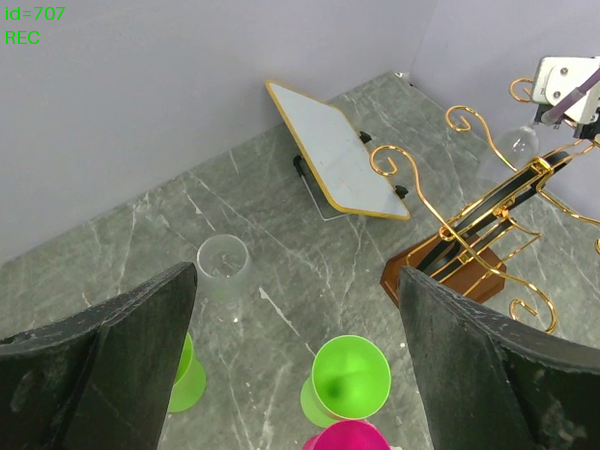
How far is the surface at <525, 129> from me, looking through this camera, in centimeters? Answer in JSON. {"estimate_cm": 52.2}
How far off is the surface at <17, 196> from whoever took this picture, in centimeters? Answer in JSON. {"estimate_cm": 52.3}
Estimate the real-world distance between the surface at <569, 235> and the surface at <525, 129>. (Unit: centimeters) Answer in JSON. {"estimate_cm": 32.4}
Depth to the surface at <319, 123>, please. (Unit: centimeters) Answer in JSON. {"estimate_cm": 68.6}
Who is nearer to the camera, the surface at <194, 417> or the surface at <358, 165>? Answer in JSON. {"estimate": "surface at <194, 417>"}
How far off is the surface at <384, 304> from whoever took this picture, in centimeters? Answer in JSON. {"estimate_cm": 60.9}
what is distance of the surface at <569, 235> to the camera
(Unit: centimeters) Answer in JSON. {"estimate_cm": 72.1}
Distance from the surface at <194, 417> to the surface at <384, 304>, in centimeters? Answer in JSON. {"estimate_cm": 32.3}
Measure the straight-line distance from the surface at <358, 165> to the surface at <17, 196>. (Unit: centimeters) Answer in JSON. {"estimate_cm": 52.6}
